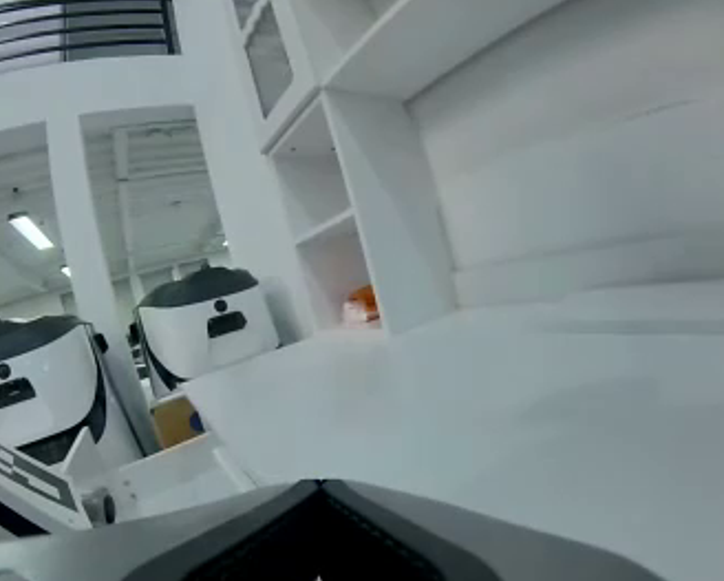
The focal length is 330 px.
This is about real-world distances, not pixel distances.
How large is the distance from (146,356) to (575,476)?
58.09 inches

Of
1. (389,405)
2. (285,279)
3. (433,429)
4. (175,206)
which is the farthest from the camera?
(175,206)

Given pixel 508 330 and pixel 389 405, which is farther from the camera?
pixel 508 330

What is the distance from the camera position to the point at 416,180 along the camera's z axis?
0.70 metres

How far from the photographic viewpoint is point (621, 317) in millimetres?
343

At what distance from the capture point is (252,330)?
1.25 metres

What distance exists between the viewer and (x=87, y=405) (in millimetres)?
862

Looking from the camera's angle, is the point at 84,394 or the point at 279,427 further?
the point at 84,394

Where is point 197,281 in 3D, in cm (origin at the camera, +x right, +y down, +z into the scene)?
(-62.5, -4.2, 118.8)

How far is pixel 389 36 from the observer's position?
477mm

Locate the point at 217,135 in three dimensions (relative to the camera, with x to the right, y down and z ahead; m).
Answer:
(-0.770, -0.862, 1.665)

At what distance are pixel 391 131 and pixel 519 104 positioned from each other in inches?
10.01

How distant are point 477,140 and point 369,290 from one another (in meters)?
0.40

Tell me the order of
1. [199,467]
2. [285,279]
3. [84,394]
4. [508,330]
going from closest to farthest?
[508,330], [199,467], [84,394], [285,279]

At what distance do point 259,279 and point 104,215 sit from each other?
9.058 ft

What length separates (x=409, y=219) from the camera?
2.198ft

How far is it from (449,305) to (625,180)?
1.323ft

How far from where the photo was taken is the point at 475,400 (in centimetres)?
26.7

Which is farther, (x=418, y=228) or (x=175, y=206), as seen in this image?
(x=175, y=206)

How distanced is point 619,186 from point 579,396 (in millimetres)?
409

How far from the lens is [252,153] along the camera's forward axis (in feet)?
4.49

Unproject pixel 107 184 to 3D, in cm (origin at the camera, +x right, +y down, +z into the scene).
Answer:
(-232.1, -104.2, 255.5)

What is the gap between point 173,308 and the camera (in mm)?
1112
